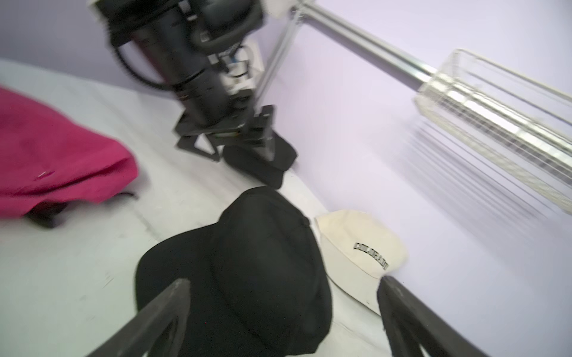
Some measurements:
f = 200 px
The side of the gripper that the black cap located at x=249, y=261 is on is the left.
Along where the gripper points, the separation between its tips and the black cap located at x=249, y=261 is 9.9 centimetres.
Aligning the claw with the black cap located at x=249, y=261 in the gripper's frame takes 3.9 centimetres to the left and 9.5 centimetres down.
